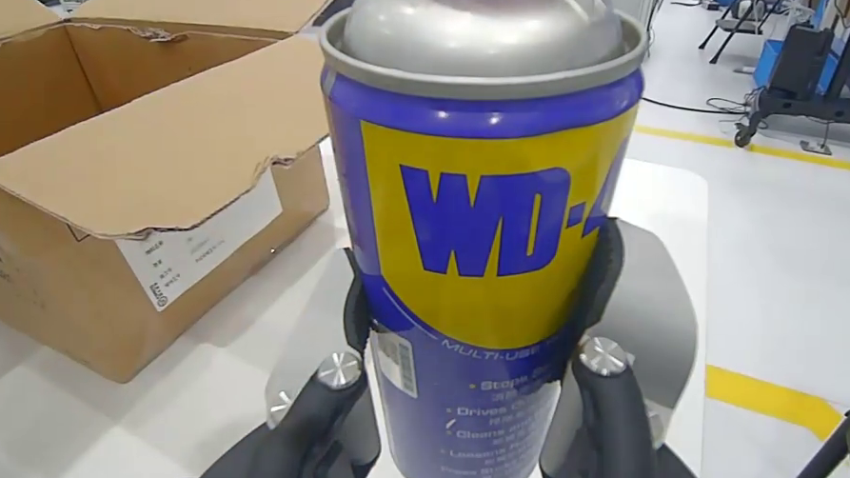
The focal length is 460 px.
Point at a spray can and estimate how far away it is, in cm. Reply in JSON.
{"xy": [484, 83], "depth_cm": 6.7}
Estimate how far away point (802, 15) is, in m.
2.33
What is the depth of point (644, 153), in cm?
198.9
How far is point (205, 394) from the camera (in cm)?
29.2
